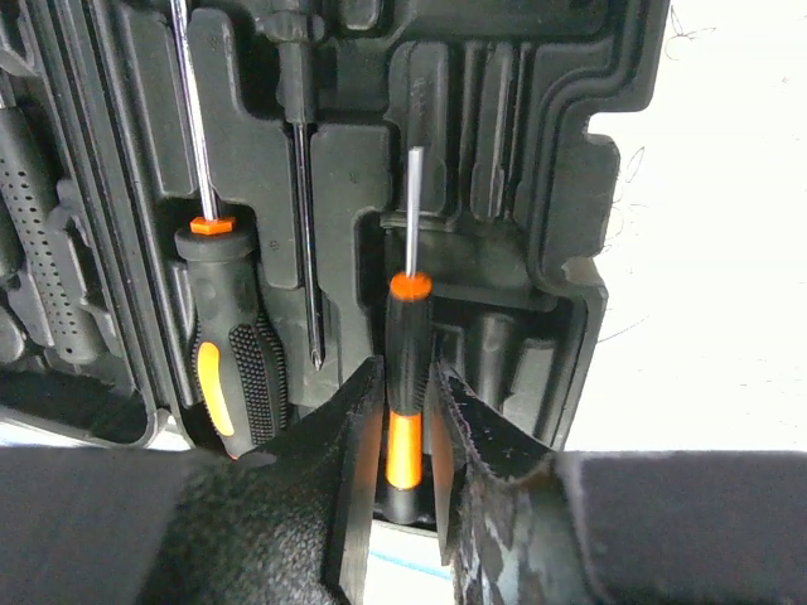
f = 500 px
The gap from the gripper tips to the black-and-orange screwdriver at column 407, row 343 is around 1.5 cm.
